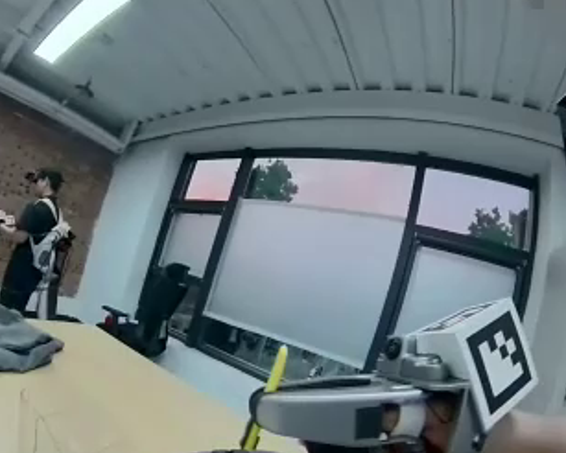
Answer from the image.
If you measured from the camera, would the spot at pixel 48,166 or the spot at pixel 82,92 be closer?
[A] the spot at pixel 82,92 [B] the spot at pixel 48,166
Answer: A
Seen from the camera, which is farther off, the spot at pixel 133,433 or the spot at pixel 323,347?
[A] the spot at pixel 323,347 [B] the spot at pixel 133,433
Answer: A
What is the distance between the camera and the spot at pixel 430,183?
[A] 10.1 meters [B] 3.8 meters [C] 6.2 meters [D] 2.4 meters
Answer: D
How far is the spot at pixel 290,122 from me, looking through this camera?
[A] 13.3 meters [B] 4.5 meters [C] 2.7 meters [D] 7.8 meters
Answer: C
Please estimate how far the spot at pixel 247,70 lies from the spot at pixel 82,92.
[A] 2.5 meters [B] 1.6 meters
Answer: B
